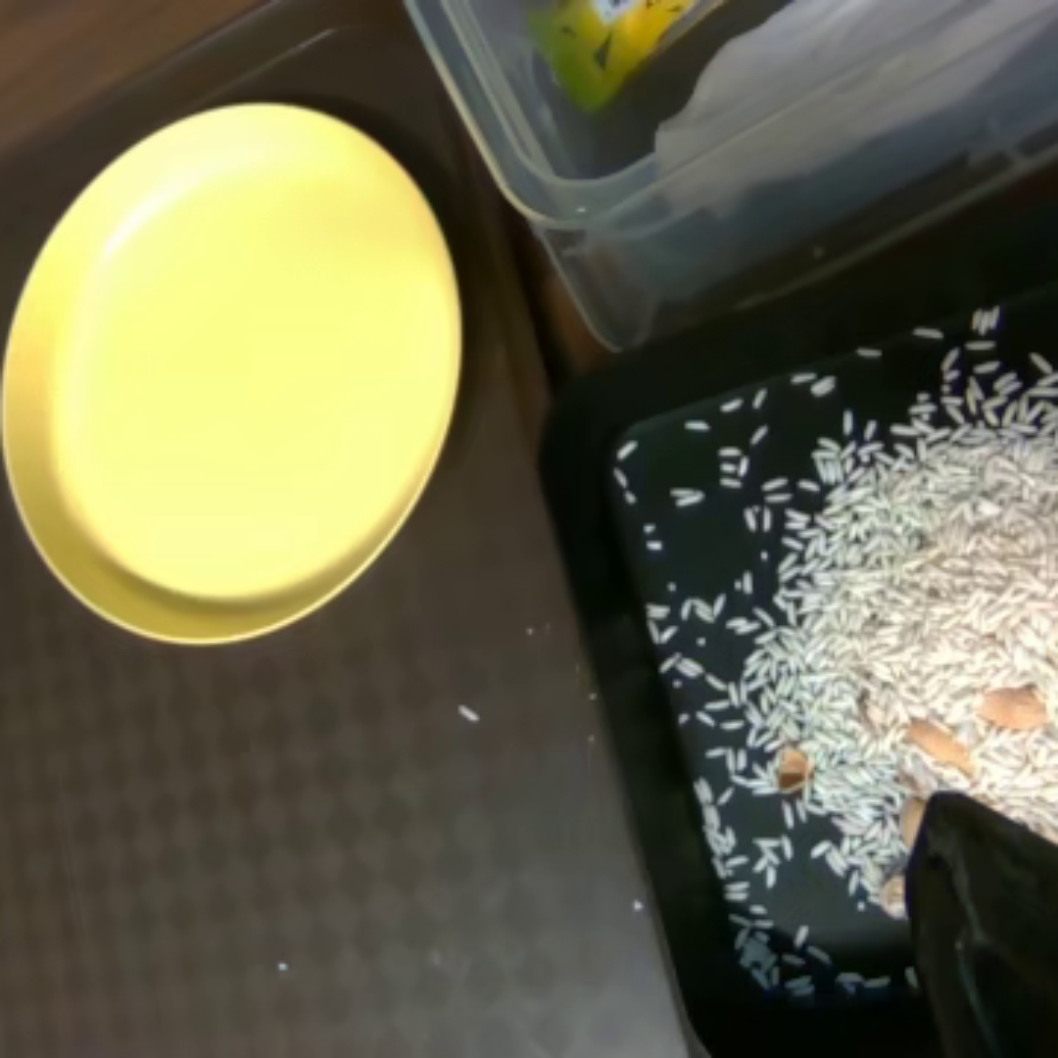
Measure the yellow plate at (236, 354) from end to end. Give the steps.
Physical size ≈ 18.6 cm
Opposite edges: (143, 633), (316, 115)
Apparent size = √((316 − 143)² + (633 − 115)²) = 546 px
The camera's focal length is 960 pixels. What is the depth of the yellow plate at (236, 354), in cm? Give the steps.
Distance = focal length × physical size ÷ apparent size = 960 × 18.6 ÷ 546 = 32.7 cm
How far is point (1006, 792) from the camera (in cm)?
23.5
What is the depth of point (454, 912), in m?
0.289
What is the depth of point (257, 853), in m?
0.318
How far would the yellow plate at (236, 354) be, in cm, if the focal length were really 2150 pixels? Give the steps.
Distance = focal length × physical size ÷ apparent size = 2150 × 18.6 ÷ 546 = 73.2 cm
